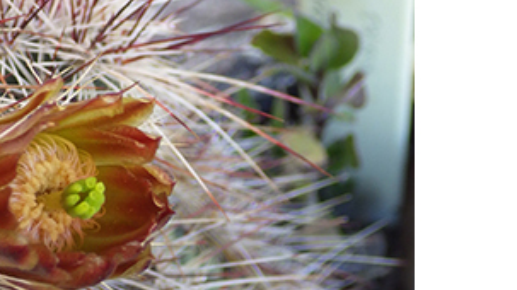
Which is nearest the camera out of the small green plant at <313, 89> and the flower center at <55, 191>?
the flower center
How wide is the flower center at <55, 191> from the gripper's point of view (cm)?
1.2cm
How far off is the orange-brown flower at <58, 193> from whoever took this picture (cm)?
15.6cm
